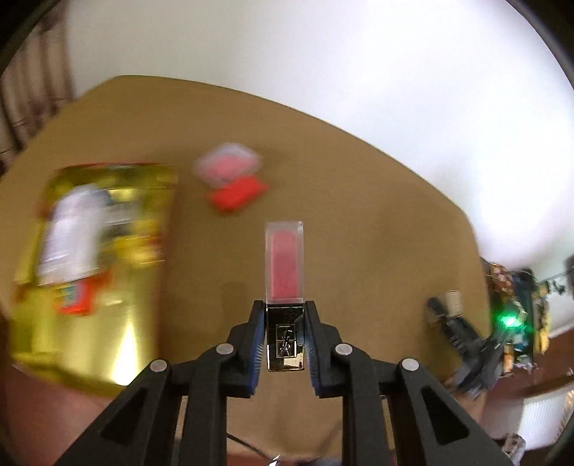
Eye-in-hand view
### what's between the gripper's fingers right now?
it's a slim upright item with a pinkish-red upper part and a black lower part.

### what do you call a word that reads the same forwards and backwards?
it's called a palindrome.

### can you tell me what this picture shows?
a black gripper is over a brown table with a slim pink and black item between its fingers, a yellow bin of things on the left and a couple of small red and pink items further back.

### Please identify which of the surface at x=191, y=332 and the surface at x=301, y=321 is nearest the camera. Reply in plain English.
That's the surface at x=301, y=321.

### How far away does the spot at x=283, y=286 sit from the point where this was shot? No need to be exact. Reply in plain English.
Approximately 11 cm.

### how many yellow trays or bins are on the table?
just one

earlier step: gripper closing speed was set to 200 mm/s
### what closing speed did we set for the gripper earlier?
200 mm/s

